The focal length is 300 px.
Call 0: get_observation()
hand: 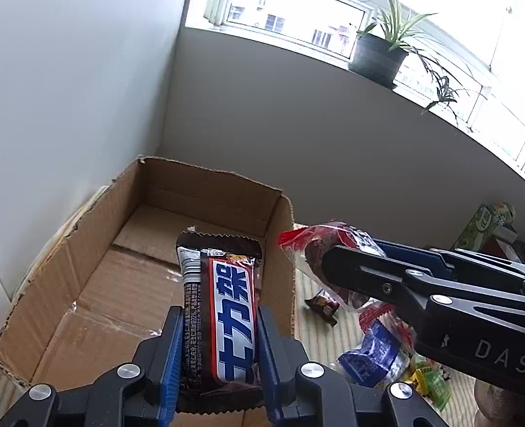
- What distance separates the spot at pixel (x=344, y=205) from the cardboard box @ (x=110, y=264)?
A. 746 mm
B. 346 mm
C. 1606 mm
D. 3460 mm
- A
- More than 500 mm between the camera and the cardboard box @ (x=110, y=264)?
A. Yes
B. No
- B
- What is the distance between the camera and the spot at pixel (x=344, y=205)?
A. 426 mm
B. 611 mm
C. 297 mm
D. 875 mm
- D
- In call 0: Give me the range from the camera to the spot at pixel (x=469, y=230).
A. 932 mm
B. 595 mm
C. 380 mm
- A
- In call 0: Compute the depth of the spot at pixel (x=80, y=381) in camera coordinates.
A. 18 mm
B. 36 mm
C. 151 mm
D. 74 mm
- C
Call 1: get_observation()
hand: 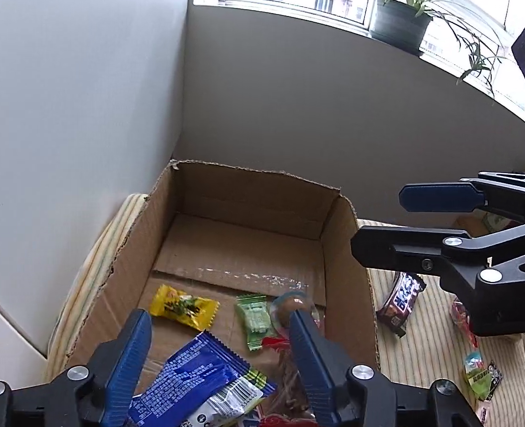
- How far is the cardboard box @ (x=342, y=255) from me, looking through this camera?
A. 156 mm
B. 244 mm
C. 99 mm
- B
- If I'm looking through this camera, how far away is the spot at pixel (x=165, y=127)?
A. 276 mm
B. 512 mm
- B
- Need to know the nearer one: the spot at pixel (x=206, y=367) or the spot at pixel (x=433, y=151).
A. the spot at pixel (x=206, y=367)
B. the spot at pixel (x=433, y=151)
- A
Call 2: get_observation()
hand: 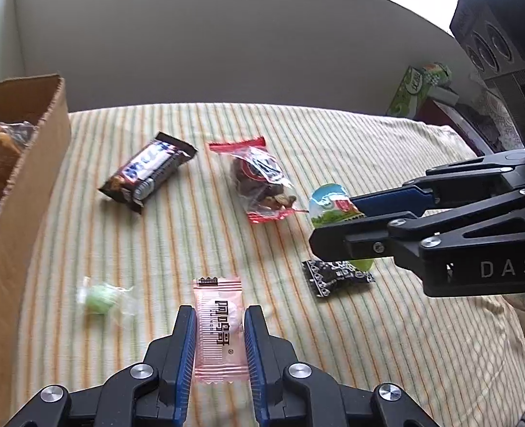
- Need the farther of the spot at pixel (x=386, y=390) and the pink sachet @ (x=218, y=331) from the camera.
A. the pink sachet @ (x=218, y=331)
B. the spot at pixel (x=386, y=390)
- A
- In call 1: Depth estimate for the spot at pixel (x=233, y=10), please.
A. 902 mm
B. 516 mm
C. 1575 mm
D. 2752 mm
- B
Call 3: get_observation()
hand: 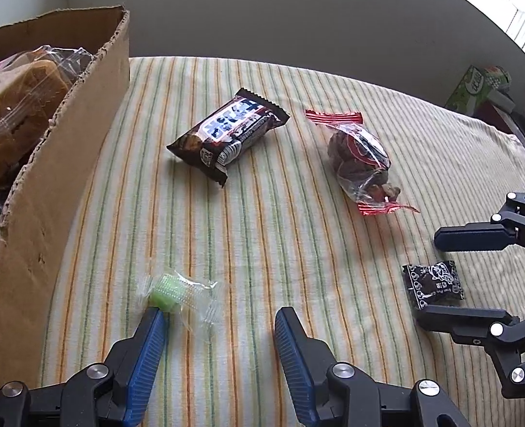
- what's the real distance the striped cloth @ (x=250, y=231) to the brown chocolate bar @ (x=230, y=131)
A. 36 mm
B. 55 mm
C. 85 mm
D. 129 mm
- B
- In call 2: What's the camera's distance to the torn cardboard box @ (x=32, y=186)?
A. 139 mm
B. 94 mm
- A
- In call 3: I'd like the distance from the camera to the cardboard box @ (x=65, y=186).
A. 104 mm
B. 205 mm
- A
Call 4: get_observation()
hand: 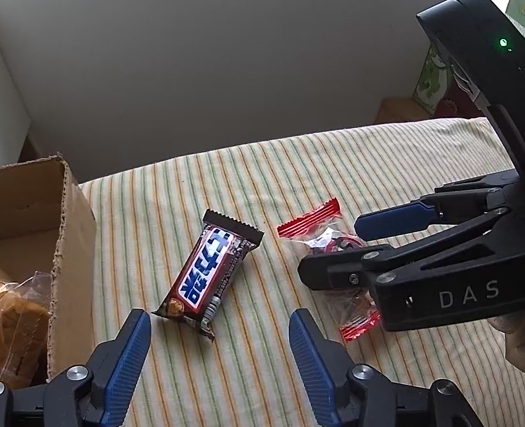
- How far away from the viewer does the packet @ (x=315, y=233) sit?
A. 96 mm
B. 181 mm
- B
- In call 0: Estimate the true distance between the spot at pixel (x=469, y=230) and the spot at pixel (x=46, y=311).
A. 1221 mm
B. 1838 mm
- A
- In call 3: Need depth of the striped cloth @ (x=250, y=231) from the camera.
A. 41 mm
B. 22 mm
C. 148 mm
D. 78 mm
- C
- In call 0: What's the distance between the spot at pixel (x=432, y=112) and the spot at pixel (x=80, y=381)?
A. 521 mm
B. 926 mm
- B
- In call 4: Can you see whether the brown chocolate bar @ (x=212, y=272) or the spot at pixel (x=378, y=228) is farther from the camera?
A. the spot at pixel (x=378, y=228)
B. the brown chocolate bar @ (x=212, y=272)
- A
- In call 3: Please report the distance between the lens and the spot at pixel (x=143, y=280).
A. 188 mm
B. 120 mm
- B
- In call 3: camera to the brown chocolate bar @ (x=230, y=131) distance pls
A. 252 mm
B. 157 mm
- B
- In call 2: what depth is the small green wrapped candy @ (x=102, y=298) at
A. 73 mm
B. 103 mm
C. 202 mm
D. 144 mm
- D
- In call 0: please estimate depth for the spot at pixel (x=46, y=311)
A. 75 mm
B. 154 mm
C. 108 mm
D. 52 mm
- B
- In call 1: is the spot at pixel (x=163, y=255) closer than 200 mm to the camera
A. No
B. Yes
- A
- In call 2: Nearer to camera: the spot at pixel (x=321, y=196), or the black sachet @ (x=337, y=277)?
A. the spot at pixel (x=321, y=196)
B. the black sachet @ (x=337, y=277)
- A
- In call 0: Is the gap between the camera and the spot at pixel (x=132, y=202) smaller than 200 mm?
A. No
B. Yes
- A
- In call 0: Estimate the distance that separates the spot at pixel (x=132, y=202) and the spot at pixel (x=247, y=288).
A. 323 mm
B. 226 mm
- B
